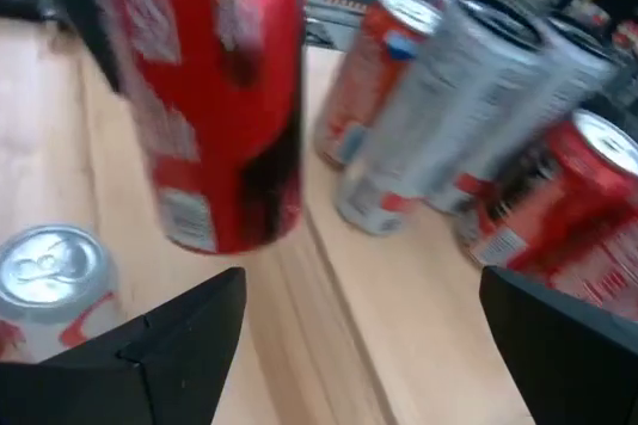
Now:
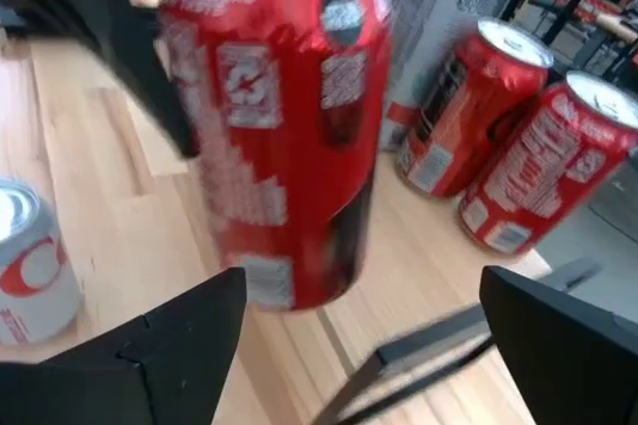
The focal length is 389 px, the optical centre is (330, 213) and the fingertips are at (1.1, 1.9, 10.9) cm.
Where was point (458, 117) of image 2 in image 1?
[538, 208]
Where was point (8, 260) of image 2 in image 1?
[73, 318]
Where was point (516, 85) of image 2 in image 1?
[610, 189]
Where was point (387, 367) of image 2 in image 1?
out of view
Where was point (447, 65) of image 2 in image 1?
[534, 151]
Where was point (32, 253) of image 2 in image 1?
[95, 310]
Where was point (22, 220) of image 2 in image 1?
[88, 276]
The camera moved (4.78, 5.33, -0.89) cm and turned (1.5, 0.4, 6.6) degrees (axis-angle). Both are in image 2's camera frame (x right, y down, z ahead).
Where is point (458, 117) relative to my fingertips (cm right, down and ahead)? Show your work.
In image 1: (538, 208)
Lens distortion: small
With the camera's turn undone = (538, 208) rotated by (-1.5, -0.4, -6.6) degrees = (533, 195)
Parallax in y = 195 - 117 = 78 px
Pixels from centre = 195 - 213 = -18 px
Depth = (focal length * move down - pixels from centre * move ahead) / parallax = (389 * 5.33 - (-18) * (-0.89)) / 78 = (2073.37 - 16.02) / 78 = 2057.35 / 78 = 26.4 cm
Right of the camera = (x - centre x) * depth / focal length = (458 - 330) * 26.4 / 389 = 8.7 cm
Down from the camera = (y - centre y) * depth / focal length = (117 - 213) * 26.4 / 389 = -6.5 cm
Offset = (right, down, depth) - fingertips = (8.7, -6.5, 26.4) - (1.1, 1.9, 10.9) = (7.6, -8.4, 15.5) cm
Between the fingers? no
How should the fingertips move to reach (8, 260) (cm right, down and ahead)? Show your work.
In image 1: (73, 318)
Lens distortion: small
With the camera's turn undone = (73, 318) rotated by (-1.5, -0.4, -6.6) degrees = (81, 359)
Parallax in y = 359 - 260 = 99 px
Pixels from centre = 359 - 213 = 146 px
Depth = (focal length * move down - pixels from centre * move ahead) / parallax = (389 * 5.33 - 146 * (-0.89)) / 99 = (2073.37 - (-129.94)) / 99 = 2203.31 / 99 = 22.3 cm
Right of the camera ≈ -18.7 cm
Down from the camera ≈ 2.8 cm
Offset = (right, down, depth) - fingertips = (-18.7, 2.8, 22.3) - (1.1, 1.9, 10.9) = (-19.8, 0.9, 11.4) cm
Between the fingers? no
